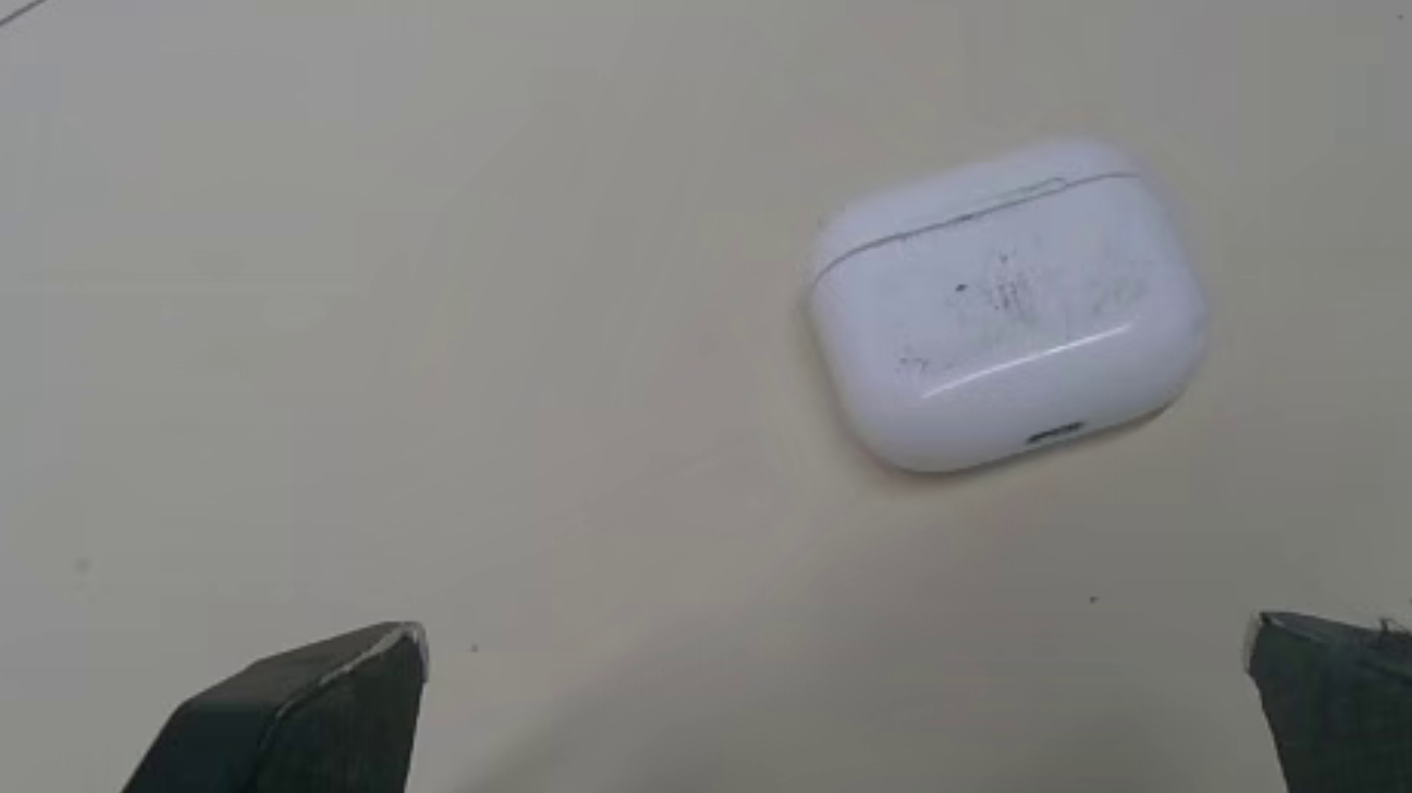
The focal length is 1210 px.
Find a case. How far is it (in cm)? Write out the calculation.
Position in the image: (1009, 310)
Edge pixels: (825, 365), (1188, 252)
Span in the image = √((1188 - 825)² + (365 - 252)²) = 380 px
True span ≈ 4.8 cm
Depth = focal length · true span / span in the image = 1210 · 4.8 / 380 = 15.3 cm
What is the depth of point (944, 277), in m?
0.15
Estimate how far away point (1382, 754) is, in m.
0.08
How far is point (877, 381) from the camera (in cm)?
15.0
